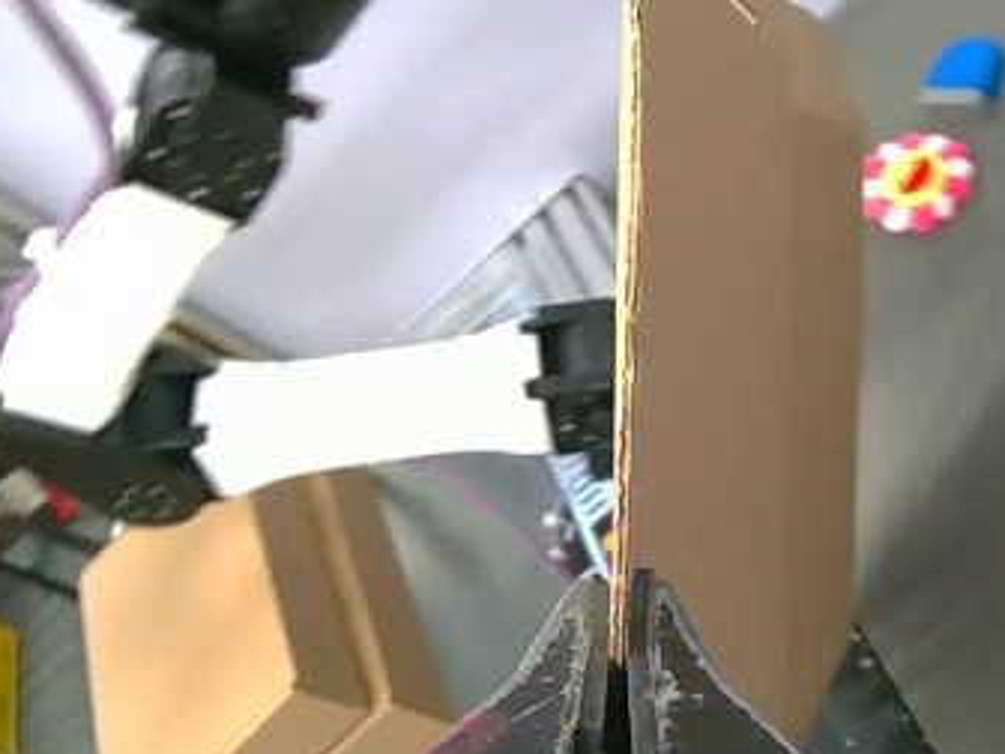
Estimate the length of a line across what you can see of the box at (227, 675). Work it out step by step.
Actual size ≈ 22.7 cm
Edges: (98, 717), (417, 616)
Apparent size = √((417 - 98)² + (717 - 616)²) = 335 px
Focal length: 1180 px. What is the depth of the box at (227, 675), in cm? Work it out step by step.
Distance from the camera = focal length · actual size / apparent size = 1180 · 22.7 / 335 = 80.0 cm
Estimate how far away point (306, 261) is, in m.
0.938
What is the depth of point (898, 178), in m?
0.749
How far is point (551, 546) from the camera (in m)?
0.819
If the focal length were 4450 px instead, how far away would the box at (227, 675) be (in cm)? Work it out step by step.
Distance from the camera = focal length · actual size / apparent size = 4450 · 22.7 / 335 = 301.5 cm
